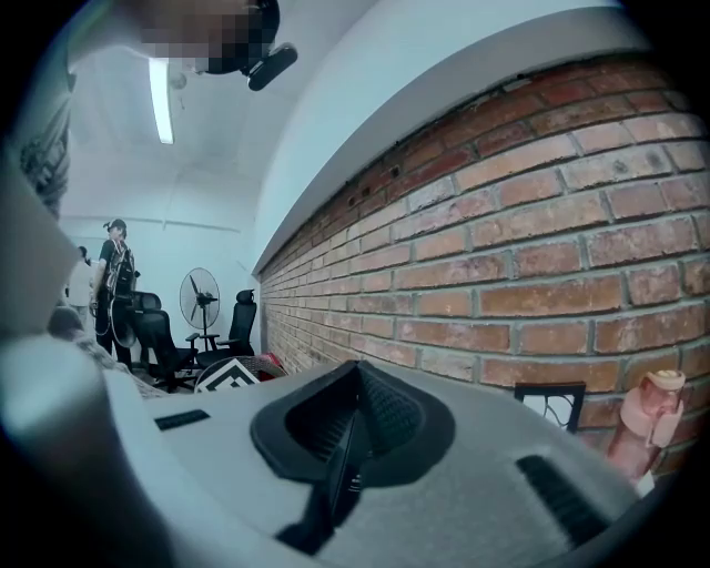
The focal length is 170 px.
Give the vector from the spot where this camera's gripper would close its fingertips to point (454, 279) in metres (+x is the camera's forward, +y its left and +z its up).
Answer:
(0.172, -0.186, 0.055)

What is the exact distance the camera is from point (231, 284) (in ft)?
7.221

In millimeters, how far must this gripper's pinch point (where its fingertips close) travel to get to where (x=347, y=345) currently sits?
447

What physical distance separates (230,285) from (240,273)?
244mm

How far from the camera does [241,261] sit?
7.666 feet

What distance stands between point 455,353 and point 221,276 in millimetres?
2891

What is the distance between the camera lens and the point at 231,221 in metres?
2.270

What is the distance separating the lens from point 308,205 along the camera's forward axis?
0.663 m

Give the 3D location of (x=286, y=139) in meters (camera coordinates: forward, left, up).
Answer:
(1.108, 0.587, 1.201)

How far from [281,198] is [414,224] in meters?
0.841

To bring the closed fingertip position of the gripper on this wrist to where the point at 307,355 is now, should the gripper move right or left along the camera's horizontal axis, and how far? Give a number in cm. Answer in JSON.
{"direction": "left", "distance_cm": 23.4}

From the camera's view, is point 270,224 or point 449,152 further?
point 270,224

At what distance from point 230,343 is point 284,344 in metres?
0.682

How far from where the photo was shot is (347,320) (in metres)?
0.532

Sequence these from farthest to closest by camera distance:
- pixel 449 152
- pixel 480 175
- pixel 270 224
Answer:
pixel 270 224
pixel 449 152
pixel 480 175

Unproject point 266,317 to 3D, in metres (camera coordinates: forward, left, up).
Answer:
(1.743, 1.013, -0.429)

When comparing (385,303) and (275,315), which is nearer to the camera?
(385,303)

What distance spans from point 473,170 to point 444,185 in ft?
0.217

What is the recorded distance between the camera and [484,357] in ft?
0.724

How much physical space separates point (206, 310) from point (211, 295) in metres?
0.208

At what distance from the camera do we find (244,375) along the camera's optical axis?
17.9 cm

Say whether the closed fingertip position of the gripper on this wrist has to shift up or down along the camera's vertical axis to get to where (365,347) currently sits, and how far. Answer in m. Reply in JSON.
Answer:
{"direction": "down", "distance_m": 0.140}

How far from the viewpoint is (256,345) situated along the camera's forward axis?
2125 millimetres

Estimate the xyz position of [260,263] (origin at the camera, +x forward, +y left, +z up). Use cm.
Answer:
(166.4, 104.0, 18.2)

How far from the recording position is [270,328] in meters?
1.556

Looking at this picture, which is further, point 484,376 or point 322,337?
point 322,337

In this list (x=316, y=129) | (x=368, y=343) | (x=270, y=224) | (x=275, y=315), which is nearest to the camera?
(x=368, y=343)
